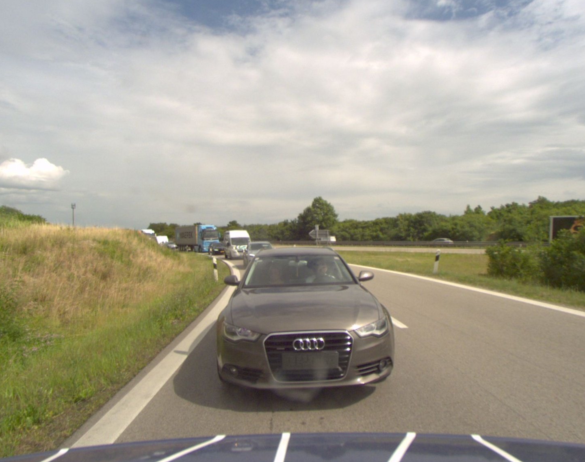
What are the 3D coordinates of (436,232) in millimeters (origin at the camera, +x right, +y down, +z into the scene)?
(26939, 377, 70096)

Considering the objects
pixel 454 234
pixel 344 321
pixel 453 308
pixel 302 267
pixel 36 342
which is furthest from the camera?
pixel 454 234

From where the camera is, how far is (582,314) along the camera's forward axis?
7612 millimetres

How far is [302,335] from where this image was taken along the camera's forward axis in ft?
11.0

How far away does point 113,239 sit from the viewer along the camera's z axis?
72.3ft

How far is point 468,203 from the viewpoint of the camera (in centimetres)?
7533

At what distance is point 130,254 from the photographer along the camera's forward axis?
64.2 ft

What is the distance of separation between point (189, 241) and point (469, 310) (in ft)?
176

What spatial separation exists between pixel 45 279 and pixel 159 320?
5.45 m

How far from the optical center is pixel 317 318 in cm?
359

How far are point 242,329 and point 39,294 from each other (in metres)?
8.64

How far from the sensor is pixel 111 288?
12633 mm

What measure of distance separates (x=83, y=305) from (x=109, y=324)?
1914mm

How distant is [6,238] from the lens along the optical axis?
42.9 ft

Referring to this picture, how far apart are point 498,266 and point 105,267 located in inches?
830

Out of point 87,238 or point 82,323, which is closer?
point 82,323

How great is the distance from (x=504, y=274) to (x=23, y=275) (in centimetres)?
2259

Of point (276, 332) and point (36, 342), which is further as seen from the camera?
point (36, 342)

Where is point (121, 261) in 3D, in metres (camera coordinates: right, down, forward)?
(-7.87, 1.42, 16.80)

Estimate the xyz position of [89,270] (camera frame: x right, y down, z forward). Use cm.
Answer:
(-758, 147, 1363)

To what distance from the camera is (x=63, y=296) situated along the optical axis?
33.5ft

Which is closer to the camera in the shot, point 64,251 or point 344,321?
point 344,321

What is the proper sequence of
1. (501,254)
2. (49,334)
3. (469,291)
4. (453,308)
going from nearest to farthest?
(49,334), (453,308), (469,291), (501,254)
